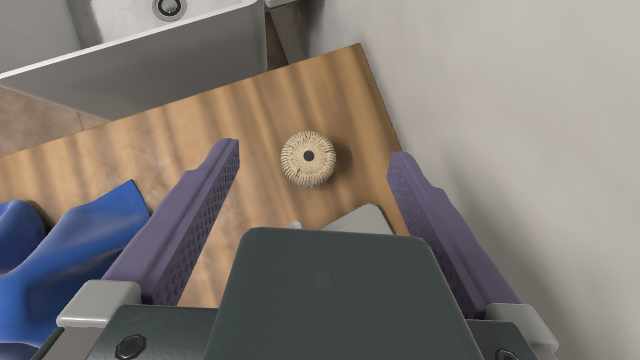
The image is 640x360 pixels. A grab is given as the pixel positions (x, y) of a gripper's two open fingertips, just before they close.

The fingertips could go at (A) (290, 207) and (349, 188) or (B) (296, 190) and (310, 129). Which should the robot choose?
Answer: B

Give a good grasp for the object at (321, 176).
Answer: [[275, 154], [339, 166]]

